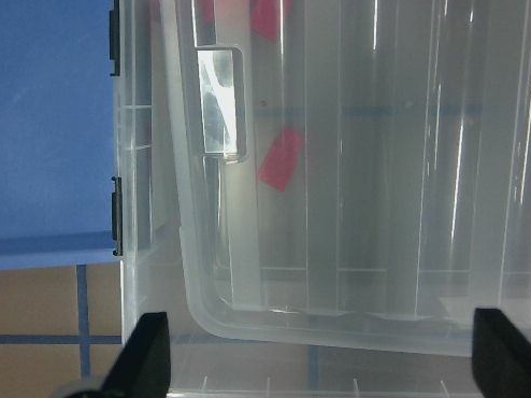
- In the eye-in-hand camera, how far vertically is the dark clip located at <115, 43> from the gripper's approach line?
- up: 103 millimetres
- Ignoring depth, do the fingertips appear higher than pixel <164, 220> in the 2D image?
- no
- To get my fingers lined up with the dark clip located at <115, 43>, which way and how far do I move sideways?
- left: 117 millimetres
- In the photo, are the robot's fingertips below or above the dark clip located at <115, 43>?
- below
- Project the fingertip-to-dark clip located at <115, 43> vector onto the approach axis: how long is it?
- approximately 169 millimetres
